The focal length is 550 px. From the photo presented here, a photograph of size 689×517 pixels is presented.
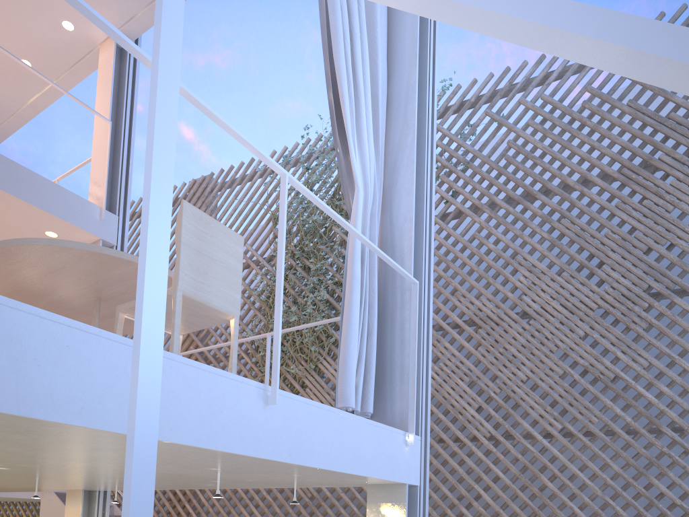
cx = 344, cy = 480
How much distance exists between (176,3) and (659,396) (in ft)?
10.8

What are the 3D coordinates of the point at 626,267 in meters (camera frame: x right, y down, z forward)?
(1.61, -1.22, 3.17)

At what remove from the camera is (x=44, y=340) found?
828mm

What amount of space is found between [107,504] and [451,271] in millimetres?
3719

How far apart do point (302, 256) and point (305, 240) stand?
12 cm

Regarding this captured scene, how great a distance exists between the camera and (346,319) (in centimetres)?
170

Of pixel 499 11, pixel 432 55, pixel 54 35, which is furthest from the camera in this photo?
pixel 54 35

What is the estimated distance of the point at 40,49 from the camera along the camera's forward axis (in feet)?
10.3

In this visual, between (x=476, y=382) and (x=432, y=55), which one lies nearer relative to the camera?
(x=432, y=55)

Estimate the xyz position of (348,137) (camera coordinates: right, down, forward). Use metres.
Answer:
(0.01, -1.08, 1.73)

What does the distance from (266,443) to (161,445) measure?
0.79ft

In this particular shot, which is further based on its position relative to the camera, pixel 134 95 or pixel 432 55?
pixel 134 95

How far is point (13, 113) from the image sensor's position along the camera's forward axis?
366 cm

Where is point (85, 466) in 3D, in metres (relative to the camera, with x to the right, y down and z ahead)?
(-0.73, -0.04, 1.56)

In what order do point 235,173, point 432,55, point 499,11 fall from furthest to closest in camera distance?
point 235,173 → point 432,55 → point 499,11

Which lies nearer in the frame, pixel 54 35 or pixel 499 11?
pixel 499 11

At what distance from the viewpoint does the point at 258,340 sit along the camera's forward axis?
427 cm

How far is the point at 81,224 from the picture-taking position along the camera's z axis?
2830 millimetres

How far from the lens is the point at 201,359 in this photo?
4.66m

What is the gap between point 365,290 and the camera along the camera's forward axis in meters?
1.80

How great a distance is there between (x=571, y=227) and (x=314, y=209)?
1.91 metres

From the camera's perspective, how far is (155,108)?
347 millimetres

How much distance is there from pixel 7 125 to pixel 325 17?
111 inches
